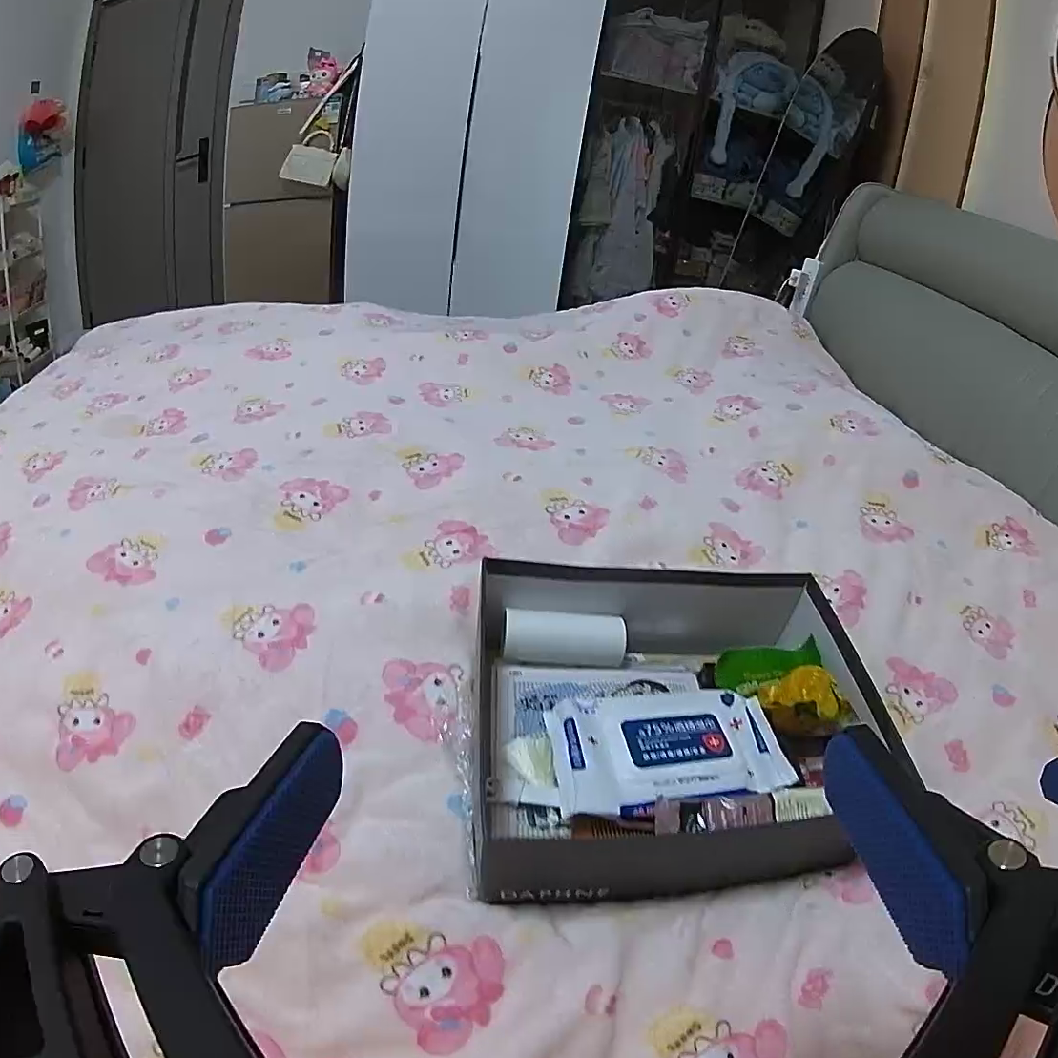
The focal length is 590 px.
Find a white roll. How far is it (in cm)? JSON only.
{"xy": [565, 633], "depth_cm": 47.1}
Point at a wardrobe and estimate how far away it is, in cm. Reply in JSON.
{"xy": [677, 131], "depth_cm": 166.2}
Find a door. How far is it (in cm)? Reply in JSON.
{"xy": [153, 150], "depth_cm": 157.7}
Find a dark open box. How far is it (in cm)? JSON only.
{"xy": [658, 862], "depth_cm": 31.7}
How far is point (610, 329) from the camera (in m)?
1.14
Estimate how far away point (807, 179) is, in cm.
175.0
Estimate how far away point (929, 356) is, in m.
0.97
